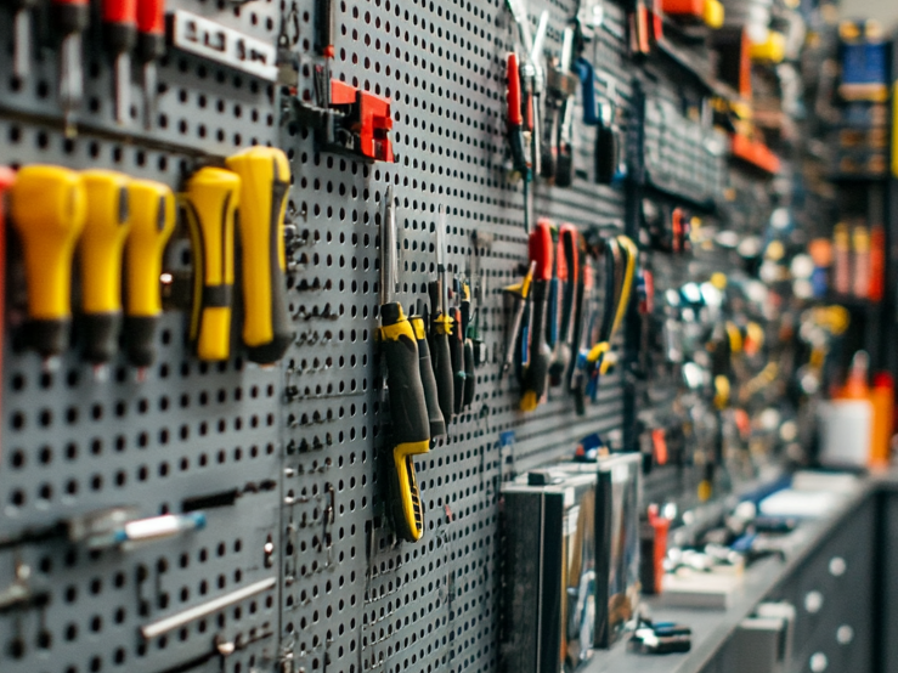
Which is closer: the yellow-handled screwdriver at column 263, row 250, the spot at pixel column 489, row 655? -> That would be the yellow-handled screwdriver at column 263, row 250.
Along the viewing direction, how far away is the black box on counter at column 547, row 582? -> That's 219 cm.
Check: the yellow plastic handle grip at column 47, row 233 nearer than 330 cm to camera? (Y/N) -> Y
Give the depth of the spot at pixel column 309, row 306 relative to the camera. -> I'd estimate 174 cm.
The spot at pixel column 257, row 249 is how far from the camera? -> 154 cm from the camera.
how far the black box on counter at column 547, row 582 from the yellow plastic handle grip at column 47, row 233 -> Around 96 cm.
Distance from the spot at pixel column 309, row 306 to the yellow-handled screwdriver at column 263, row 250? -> Roughly 20 cm.
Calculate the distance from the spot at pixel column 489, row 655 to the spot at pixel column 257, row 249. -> I get 77 cm.
